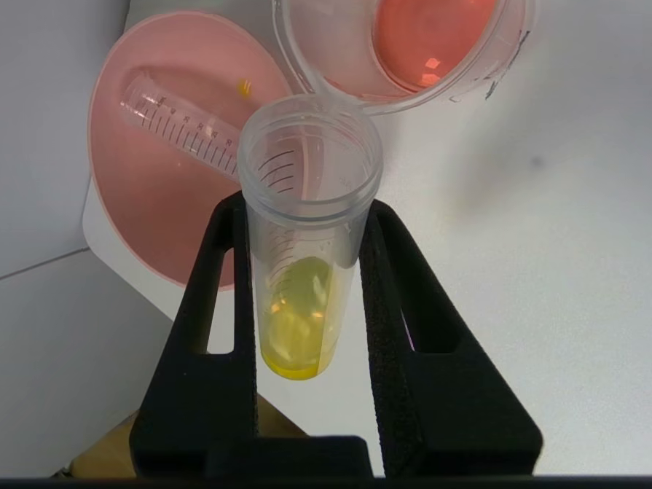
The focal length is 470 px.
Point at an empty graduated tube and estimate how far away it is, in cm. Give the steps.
Pixel: (178, 124)
Endpoints: (174, 146), (197, 107)
Size in pixels = √((197 - 174)² + (146 - 107)²) = 45 px
Actual size ≈ 2.7 cm
Distance = focal length × actual size / size in pixels = 470 × 2.7 / 45 = 28.2 cm
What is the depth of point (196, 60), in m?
0.281
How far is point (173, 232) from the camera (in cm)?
30.5
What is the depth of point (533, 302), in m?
0.250
